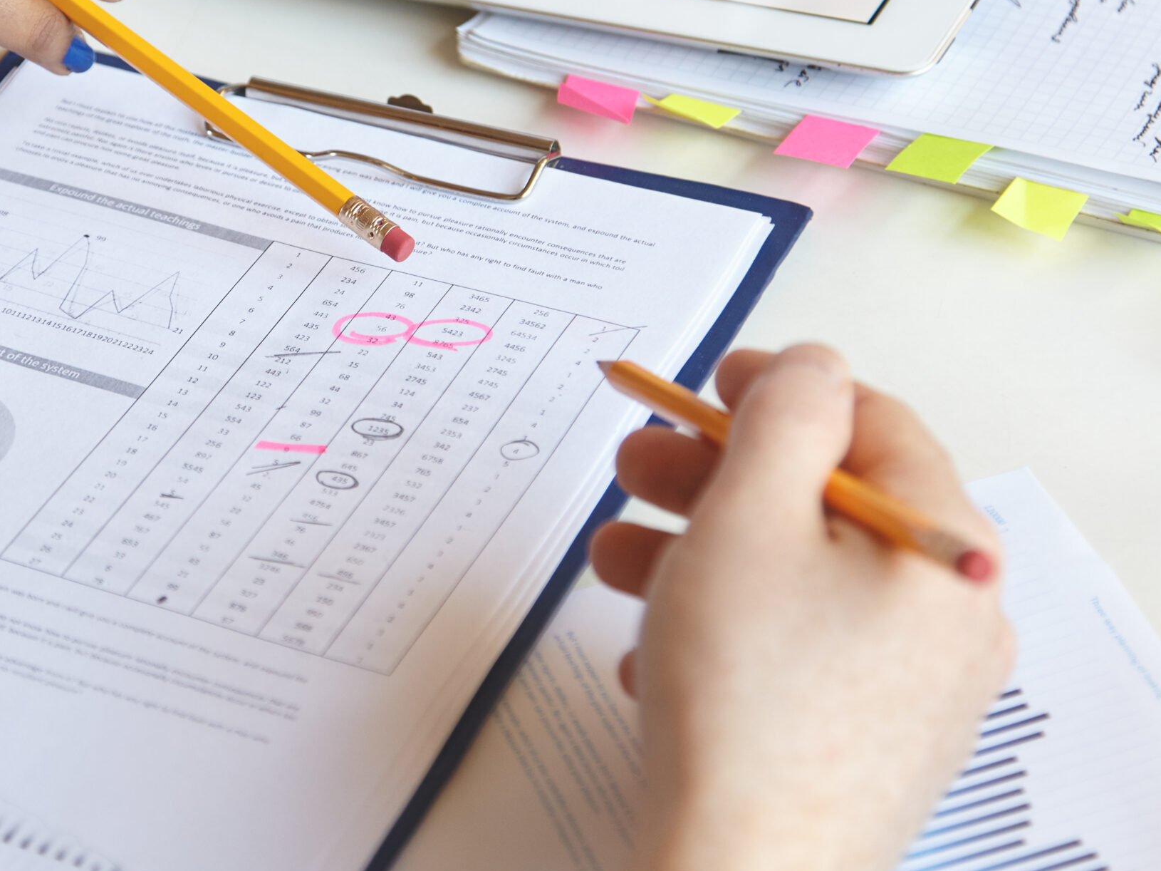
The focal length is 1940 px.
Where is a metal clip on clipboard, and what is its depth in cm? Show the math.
Location: (405, 123)
Opposite edges: (219, 87), (548, 163)
Apparent size = sqrt((548 - 219)^2 + (163 - 87)^2) = 338 px
Real size: about 9.2 cm
Distance = focal length * real size / apparent size = 1940 * 9.2 / 338 = 52.8 cm
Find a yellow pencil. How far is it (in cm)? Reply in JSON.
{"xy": [205, 103], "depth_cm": 50.7}
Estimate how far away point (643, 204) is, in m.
0.500
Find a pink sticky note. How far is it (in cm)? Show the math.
Location: (827, 142)
Opposite edges: (776, 147), (874, 136)
Apparent size = sqrt((874 - 776)^2 + (147 - 136)^2) = 99 px
Real size: about 2.6 cm
Distance = focal length * real size / apparent size = 1940 * 2.6 / 99 = 50.9 cm
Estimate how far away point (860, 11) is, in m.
0.533
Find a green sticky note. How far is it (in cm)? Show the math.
Location: (938, 158)
Opposite edges: (889, 165), (993, 149)
Apparent size = sqrt((993 - 889)^2 + (165 - 149)^2) = 105 px
Real size: about 2.7 cm
Distance = focal length * real size / apparent size = 1940 * 2.7 / 105 = 49.9 cm
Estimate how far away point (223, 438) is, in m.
0.457
